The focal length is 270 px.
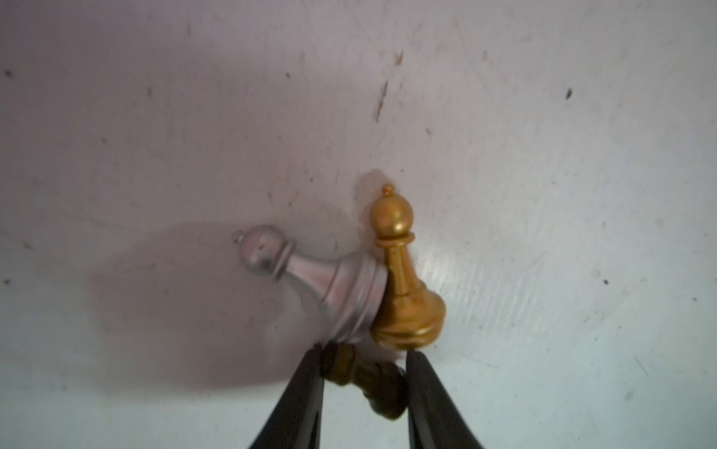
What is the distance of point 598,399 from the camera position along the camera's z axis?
13.8cm

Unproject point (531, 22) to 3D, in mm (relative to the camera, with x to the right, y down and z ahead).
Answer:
(48, -53, 72)

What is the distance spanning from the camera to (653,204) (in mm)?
101

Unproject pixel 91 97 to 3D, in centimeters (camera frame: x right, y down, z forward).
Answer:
(-6.2, -2.8, 6.1)

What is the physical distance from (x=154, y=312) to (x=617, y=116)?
159 mm

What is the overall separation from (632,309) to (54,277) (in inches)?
8.38

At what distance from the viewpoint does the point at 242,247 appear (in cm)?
7.7

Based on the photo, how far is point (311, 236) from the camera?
82 millimetres

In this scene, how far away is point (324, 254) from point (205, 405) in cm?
6.7

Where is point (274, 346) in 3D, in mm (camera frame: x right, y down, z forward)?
(-29, 39, 92)

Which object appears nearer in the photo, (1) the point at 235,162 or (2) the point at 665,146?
(1) the point at 235,162

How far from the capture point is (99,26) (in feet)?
0.19

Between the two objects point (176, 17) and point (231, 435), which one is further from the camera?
point (231, 435)

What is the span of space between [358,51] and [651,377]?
0.682ft

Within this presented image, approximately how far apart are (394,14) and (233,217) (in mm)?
67

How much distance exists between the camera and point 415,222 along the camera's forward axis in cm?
8.6

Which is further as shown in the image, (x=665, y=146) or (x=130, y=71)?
(x=665, y=146)

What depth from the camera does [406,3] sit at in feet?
0.21

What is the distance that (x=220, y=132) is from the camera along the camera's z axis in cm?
6.8

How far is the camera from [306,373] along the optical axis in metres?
0.08
